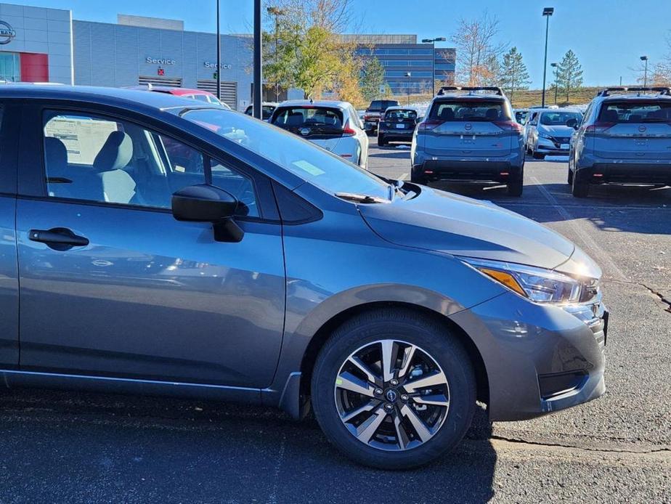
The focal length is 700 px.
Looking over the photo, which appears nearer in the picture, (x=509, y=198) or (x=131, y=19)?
(x=509, y=198)

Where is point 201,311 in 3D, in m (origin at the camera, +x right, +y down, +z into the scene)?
(-0.61, 0.27, 3.16)

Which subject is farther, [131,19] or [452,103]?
[131,19]

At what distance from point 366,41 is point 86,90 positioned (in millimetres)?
46824

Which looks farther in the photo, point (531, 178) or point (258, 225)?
point (531, 178)

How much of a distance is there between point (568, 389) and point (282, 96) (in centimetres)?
5337

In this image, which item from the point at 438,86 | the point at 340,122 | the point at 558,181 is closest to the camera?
the point at 340,122

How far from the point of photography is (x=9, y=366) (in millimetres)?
3410

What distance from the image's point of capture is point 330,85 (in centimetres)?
3834

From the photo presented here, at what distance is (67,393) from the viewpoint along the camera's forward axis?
4.12 m

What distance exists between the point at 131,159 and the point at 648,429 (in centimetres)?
306

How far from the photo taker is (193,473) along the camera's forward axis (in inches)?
125

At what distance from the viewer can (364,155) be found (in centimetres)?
1238

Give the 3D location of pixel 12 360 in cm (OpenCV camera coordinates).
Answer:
(-157, 53, 339)

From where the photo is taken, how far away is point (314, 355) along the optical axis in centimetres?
326

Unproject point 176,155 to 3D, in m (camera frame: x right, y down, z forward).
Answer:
(-0.80, -0.49, 3.51)

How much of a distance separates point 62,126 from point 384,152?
69.8 feet

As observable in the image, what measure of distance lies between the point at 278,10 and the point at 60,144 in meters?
31.1

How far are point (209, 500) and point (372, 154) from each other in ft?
67.7

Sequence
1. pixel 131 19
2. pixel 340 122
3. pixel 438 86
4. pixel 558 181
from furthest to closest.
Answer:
1. pixel 438 86
2. pixel 131 19
3. pixel 558 181
4. pixel 340 122

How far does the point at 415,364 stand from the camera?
3133mm

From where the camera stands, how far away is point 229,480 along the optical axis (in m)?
3.12

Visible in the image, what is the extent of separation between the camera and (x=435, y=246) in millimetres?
3105
